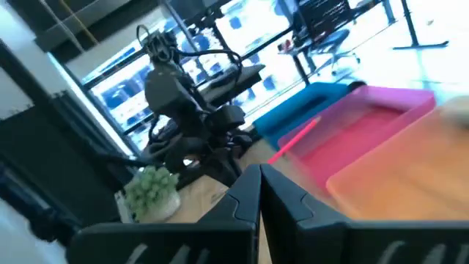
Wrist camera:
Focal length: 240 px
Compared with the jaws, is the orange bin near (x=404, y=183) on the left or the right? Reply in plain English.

right

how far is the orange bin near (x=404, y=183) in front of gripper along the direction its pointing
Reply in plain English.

Still 21.5 cm.

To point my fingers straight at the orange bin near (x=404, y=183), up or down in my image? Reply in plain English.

Down, in its own frame.

